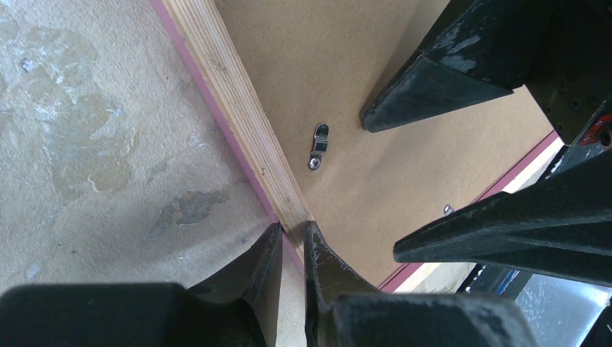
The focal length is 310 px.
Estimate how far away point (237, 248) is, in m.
0.156
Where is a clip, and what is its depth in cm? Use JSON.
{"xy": [317, 147], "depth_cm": 15.2}
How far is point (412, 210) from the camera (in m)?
0.209
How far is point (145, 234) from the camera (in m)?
0.130
